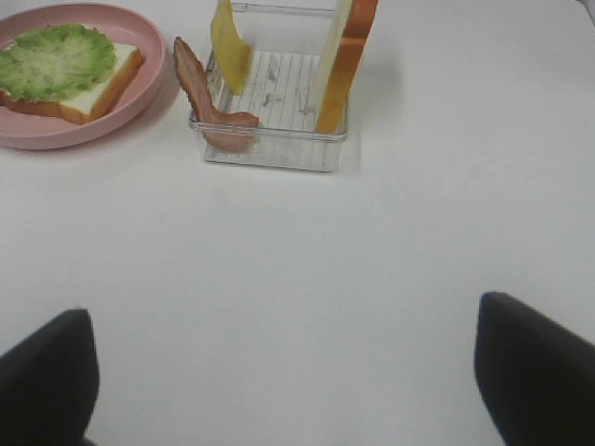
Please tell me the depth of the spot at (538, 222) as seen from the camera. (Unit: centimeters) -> 45.2 cm
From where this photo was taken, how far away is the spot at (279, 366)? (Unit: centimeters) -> 36.8 cm
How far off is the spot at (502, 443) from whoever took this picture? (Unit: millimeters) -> 344 mm
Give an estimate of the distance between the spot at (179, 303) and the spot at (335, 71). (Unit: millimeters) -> 220 mm
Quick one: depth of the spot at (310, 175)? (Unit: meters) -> 0.476 m
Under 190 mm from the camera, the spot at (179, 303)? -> No
